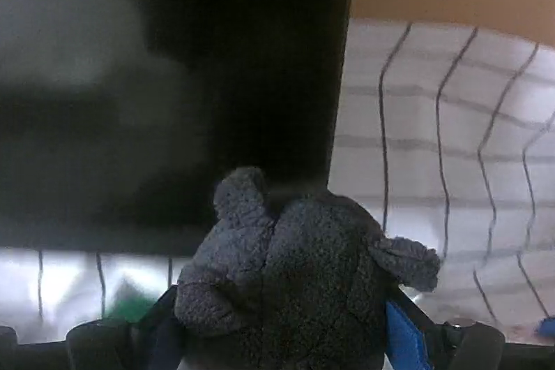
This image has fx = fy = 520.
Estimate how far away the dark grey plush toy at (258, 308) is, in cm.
12.7
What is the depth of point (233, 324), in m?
0.114
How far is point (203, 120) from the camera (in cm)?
20.0
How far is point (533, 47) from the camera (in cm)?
30.3
